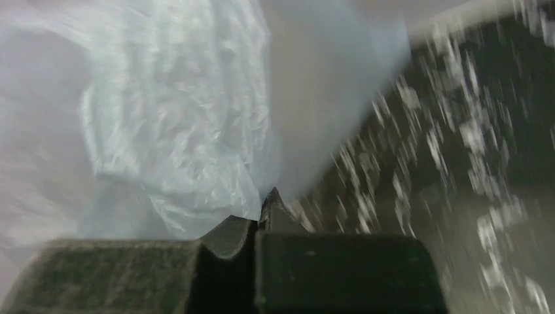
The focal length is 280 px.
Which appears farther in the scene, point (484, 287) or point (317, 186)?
point (317, 186)

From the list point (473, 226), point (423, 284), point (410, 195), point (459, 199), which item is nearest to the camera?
point (423, 284)

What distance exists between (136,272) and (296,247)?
0.059 feet

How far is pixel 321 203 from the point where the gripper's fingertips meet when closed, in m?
0.363

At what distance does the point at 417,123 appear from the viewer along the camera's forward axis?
486mm

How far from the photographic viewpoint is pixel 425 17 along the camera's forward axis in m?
0.598

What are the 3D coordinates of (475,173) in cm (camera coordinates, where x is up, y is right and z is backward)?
(-1.9, 27.3, -38.9)

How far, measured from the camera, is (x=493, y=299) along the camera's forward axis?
0.305m

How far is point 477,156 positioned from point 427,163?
6.5cm

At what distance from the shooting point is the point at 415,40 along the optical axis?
1.990ft

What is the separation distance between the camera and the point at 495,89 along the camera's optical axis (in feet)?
1.455

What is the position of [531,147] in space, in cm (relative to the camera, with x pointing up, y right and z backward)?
(1.6, 33.4, -37.0)

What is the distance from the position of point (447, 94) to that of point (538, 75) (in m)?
0.118

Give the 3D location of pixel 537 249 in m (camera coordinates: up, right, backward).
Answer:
(-0.099, 0.286, -0.310)

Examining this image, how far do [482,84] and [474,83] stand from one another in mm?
13

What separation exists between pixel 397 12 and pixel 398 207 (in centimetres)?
43.1

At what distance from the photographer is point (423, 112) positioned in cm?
49.2

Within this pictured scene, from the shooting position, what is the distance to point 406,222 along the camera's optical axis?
40.0 cm

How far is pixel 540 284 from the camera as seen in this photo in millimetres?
293

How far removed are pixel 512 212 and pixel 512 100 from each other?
0.185 m

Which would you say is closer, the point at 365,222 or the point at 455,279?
the point at 455,279

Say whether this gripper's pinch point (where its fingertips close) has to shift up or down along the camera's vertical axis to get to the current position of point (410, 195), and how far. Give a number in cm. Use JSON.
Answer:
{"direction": "down", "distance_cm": 3.6}

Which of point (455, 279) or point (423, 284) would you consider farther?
point (455, 279)

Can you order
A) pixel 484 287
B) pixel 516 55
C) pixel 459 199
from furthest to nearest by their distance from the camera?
pixel 516 55 > pixel 459 199 > pixel 484 287

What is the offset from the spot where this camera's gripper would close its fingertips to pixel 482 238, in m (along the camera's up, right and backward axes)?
(-0.078, 0.257, -0.193)

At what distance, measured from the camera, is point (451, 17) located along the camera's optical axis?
0.582m

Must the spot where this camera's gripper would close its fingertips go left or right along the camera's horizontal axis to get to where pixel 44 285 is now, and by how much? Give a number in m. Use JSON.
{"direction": "left", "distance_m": 0.017}
